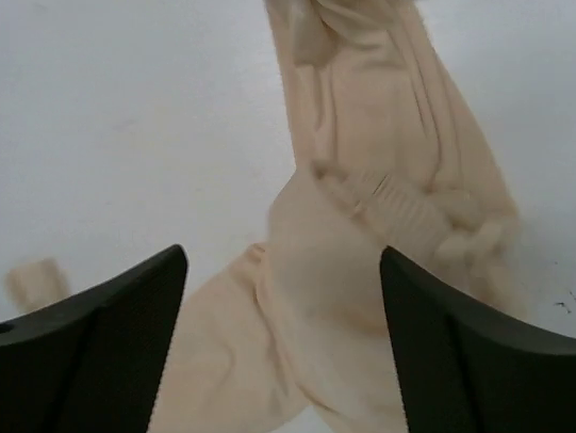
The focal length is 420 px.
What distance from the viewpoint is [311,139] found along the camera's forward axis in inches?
15.39

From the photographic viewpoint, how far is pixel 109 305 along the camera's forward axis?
0.092 m

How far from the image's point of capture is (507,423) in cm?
6.3

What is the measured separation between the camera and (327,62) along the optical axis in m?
0.368

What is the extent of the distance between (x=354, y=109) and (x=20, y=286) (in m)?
0.481

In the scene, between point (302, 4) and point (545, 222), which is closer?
point (302, 4)

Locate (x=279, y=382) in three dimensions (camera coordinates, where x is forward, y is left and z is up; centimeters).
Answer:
(45.7, 0.9, -18.0)

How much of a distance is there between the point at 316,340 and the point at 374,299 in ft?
0.251

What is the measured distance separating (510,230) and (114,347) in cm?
34.8

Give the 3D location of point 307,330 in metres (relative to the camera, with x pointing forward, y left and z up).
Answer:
(0.415, -0.019, -0.112)

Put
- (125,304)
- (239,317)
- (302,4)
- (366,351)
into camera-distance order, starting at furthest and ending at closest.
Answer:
(239,317) > (366,351) > (302,4) > (125,304)

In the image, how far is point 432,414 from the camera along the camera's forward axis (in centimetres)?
9.3

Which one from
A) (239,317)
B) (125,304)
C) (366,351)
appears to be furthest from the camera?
(239,317)

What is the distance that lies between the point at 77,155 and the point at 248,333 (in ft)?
0.917

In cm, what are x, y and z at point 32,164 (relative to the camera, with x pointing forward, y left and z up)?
(50.2, 30.6, 6.2)

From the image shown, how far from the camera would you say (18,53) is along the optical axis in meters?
0.474

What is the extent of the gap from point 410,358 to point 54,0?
515 mm

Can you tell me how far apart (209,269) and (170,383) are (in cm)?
15.6

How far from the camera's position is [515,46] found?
0.324 m

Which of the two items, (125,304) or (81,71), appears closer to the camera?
(125,304)

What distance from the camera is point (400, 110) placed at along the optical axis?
0.361 m

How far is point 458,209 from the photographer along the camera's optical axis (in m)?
0.358

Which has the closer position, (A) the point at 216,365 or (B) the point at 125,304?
(B) the point at 125,304
